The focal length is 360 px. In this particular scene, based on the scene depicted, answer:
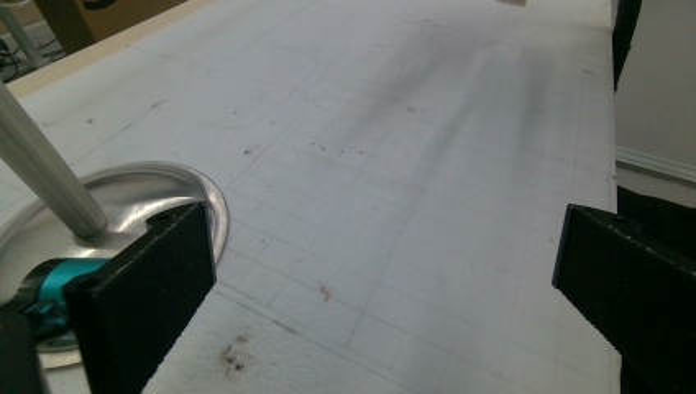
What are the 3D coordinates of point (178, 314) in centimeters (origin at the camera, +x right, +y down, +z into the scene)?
(-3.8, 2.6, 7.9)

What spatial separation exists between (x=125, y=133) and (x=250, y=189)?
134 millimetres

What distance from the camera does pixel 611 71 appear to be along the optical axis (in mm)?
362

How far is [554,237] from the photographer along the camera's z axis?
22.3cm

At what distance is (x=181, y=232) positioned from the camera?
8.2 centimetres

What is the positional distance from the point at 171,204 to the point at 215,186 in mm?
31

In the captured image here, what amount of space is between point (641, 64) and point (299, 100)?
75.27 inches

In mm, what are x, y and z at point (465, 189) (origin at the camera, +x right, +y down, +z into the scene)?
(82, -5, 251)

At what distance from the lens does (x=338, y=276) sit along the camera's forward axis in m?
0.206

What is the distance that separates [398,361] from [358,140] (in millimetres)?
172

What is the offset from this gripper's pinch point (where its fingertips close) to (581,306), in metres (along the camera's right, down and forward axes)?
(0.047, 0.019, -0.028)

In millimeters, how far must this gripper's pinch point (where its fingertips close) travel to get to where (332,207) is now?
129

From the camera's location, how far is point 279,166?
269 millimetres

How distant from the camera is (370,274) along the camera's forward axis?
0.206 m

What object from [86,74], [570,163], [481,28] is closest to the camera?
[570,163]

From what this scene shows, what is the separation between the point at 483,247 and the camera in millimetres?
218

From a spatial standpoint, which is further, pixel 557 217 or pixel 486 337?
pixel 557 217

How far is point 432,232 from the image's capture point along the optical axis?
0.226 metres

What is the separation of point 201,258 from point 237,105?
0.260 meters

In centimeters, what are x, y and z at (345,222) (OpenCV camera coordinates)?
(-0.2, 1.7, 23.2)

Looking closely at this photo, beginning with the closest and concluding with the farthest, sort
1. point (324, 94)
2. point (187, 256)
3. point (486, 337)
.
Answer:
1. point (187, 256)
2. point (486, 337)
3. point (324, 94)

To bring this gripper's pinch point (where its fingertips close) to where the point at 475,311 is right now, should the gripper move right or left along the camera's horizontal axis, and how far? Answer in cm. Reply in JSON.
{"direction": "right", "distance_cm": 5.8}

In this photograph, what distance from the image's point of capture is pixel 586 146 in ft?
0.922

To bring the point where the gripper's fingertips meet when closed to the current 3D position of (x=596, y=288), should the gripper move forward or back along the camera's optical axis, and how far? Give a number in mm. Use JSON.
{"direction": "back", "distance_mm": 33}

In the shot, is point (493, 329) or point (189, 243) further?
point (493, 329)

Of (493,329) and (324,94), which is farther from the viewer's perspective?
(324,94)

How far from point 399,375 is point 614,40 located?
493 millimetres
